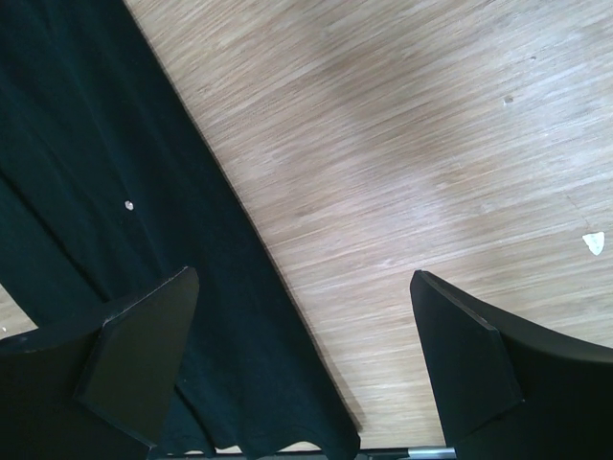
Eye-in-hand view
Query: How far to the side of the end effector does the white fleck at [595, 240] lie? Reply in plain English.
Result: Around 15.4 centimeters to the right.
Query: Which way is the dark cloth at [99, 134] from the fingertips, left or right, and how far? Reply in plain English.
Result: Approximately 13.7 centimeters to the left.
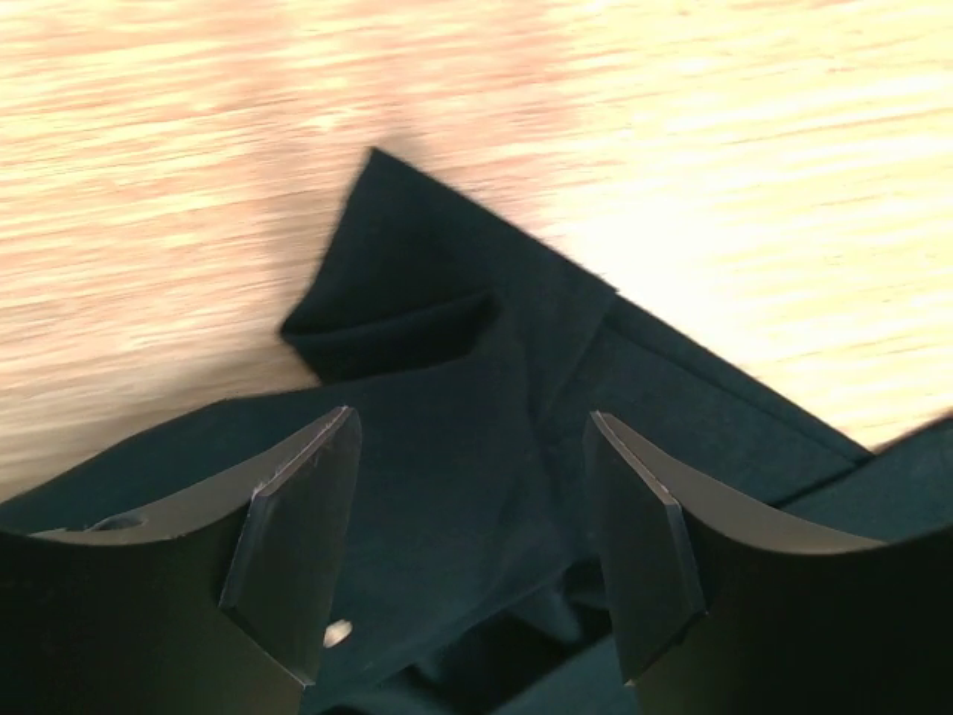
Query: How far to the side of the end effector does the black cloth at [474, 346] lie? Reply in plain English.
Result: Around 0.1 centimeters to the right.
